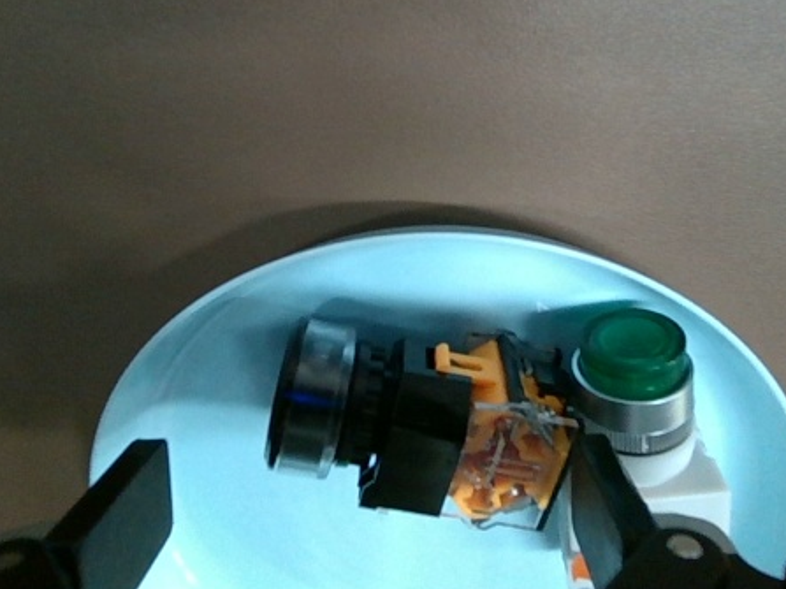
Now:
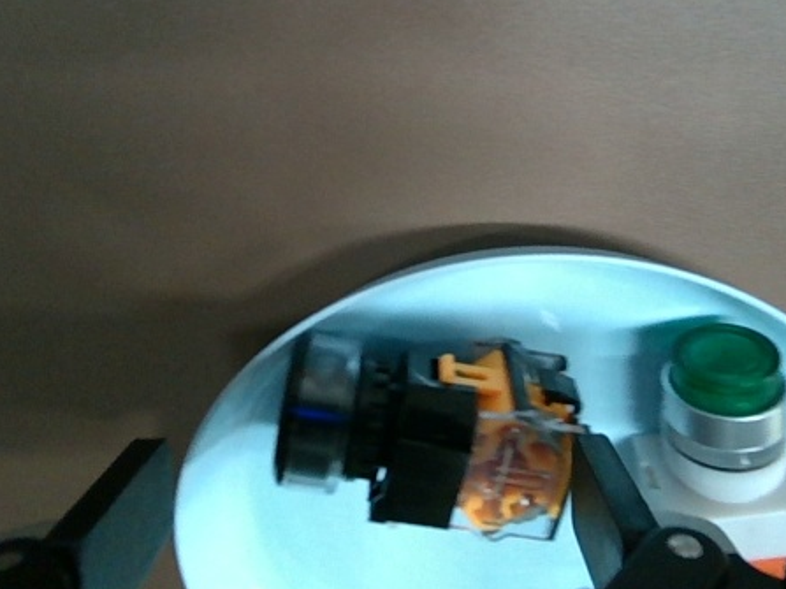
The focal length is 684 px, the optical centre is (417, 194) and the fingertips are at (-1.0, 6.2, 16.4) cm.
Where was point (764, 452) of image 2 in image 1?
[668, 436]
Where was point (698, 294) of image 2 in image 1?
[610, 279]
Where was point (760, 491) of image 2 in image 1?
[666, 475]
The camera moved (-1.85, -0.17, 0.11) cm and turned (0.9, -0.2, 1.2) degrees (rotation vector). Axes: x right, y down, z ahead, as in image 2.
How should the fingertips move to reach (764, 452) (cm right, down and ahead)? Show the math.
In image 1: (668, 436)
Lens distortion: small
With the camera's turn undone = (668, 436) rotated by (-0.9, 0.2, -1.2) degrees = (677, 443)
Disparity in x = 677 - 764 = -87 px
Pixels from centre = 677 - 417 = 260 px
Depth = (focal length * move right - pixels from centre * move ahead) / disparity = (684 * (-1.85) - 260 * 0.11) / (-87) = (-1265.4 - 28.6) / (-87) = -1294 / (-87) = 14.9 cm
Right of the camera = (x - centre x) * depth / focal length = (764 - 417) * 14.9 / 684 = 7.6 cm
Down from the camera = (y - centre y) * depth / focal length = (452 - 194) * 14.9 / 684 = 5.6 cm
Offset = (right, down, depth) - fingertips = (7.6, 5.6, 14.9) - (-1.0, 6.2, 16.4) = (8.6, -0.6, -1.5) cm
Would closing now pinch that exact spot? no
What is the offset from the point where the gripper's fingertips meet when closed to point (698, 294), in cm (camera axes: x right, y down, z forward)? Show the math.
In image 1: (610, 279)
Lens distortion: small
With the camera's turn undone = (610, 279) rotated by (-0.9, 0.2, -1.2) degrees = (615, 286)
Disparity in x = 615 - 698 = -83 px
Pixels from centre = 615 - 417 = 198 px
Depth = (focal length * move right - pixels from centre * move ahead) / disparity = (684 * (-1.85) - 198 * 0.11) / (-83) = (-1265.4 - 21.78) / (-83) = -1287.18 / (-83) = 15.5 cm
Right of the camera = (x - centre x) * depth / focal length = (698 - 417) * 15.5 / 684 = 6.4 cm
Down from the camera = (y - centre y) * depth / focal length = (294 - 194) * 15.5 / 684 = 2.3 cm
Offset = (right, down, depth) - fingertips = (6.4, 2.3, 15.5) - (-1.0, 6.2, 16.4) = (7.4, -3.9, -0.9) cm
Would closing now pinch that exact spot? no
